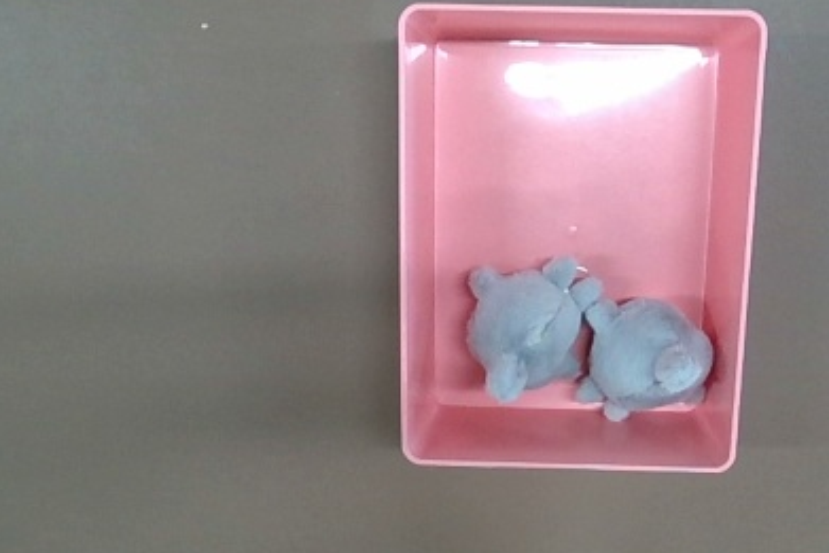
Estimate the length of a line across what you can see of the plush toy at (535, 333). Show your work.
True size ≈ 8.7 cm
Edge pixels: (535, 272), (535, 386)
Apparent size = 386 − 272 = 114 px
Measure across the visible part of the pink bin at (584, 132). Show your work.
True size ≈ 32.4 cm
Edge pixels: (572, 466), (583, 8)
Apparent size = √((583 − 572)² + (466 − 8)²) = 458 px
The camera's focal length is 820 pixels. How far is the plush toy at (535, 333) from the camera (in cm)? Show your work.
Distance = focal length × true size / apparent size = 820 × 8.7 / 114 = 62.6 cm
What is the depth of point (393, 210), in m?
0.660
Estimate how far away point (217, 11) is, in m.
0.633
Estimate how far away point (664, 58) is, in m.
0.631
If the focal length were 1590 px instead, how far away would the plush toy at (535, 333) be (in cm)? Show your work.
Distance = focal length × true size / apparent size = 1590 × 8.7 / 114 = 121.3 cm
